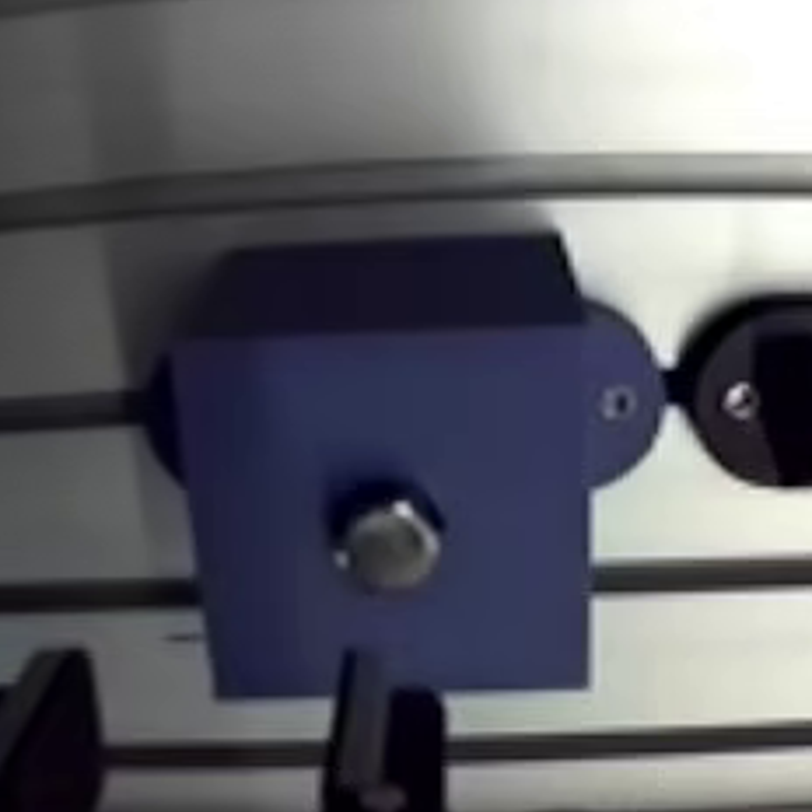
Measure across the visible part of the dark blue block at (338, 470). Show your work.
Physical span ≈ 7.3 cm
Endpoints: (184, 478), (586, 459)
Apparent span = sqrt((586 - 184)^2 + (478 - 459)^2) = 402 px
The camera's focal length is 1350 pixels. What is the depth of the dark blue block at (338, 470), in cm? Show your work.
Depth = focal length * physical span / apparent span = 1350 * 7.3 / 402 = 24.5 cm
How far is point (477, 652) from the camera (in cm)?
25.8
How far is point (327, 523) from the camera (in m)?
0.25
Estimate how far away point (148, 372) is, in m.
0.31
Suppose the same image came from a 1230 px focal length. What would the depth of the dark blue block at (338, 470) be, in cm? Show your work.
Depth = focal length * physical span / apparent span = 1230 * 7.3 / 402 = 22.3 cm
